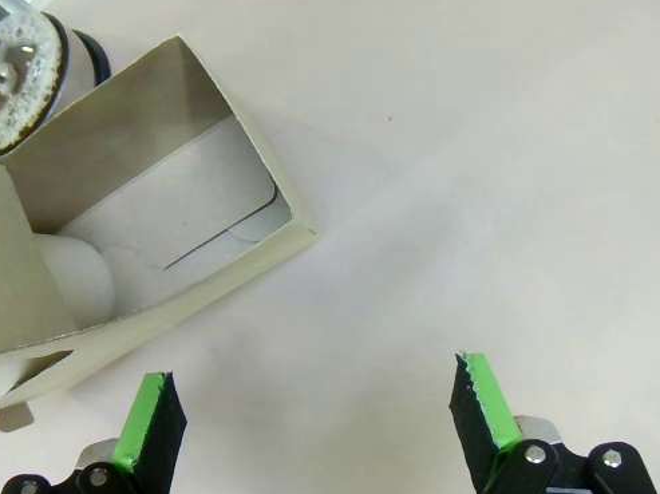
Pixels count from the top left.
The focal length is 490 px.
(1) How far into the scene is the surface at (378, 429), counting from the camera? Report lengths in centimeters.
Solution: 23.4 centimeters.
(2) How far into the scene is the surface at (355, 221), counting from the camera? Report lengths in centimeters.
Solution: 24.4 centimeters.
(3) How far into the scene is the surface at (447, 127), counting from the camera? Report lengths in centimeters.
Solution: 24.3 centimeters.
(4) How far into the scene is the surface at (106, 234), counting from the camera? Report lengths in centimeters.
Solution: 25.6 centimeters.
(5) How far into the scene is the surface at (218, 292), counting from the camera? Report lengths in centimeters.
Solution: 22.8 centimeters.
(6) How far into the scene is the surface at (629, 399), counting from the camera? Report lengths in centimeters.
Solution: 22.2 centimeters.
